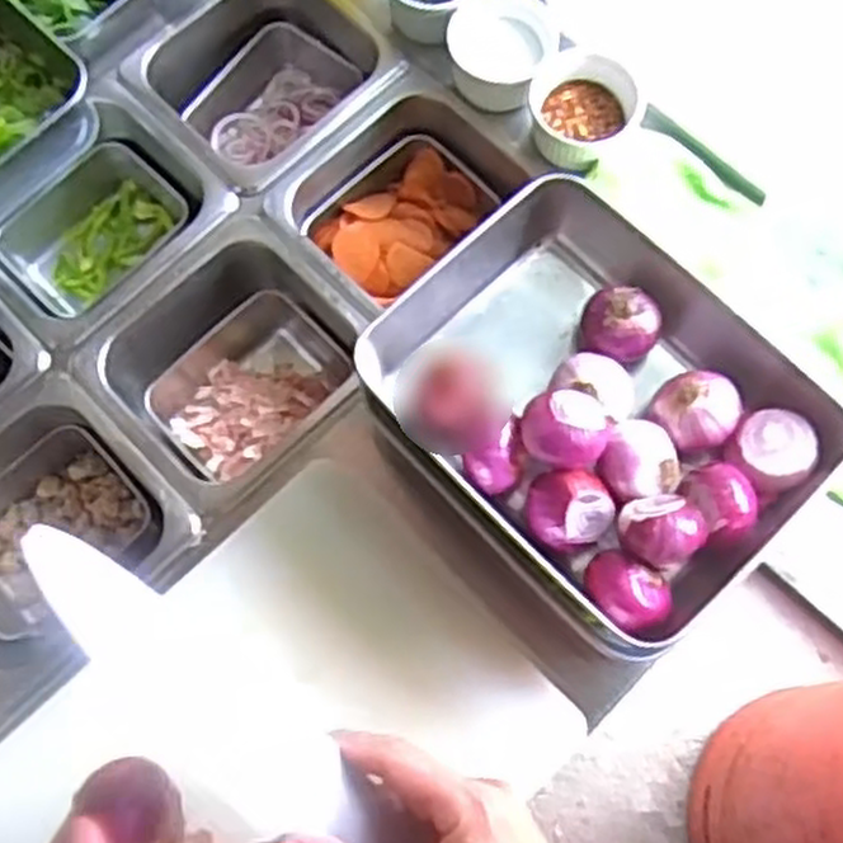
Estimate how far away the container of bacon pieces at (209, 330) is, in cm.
72.1
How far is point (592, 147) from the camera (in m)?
0.694
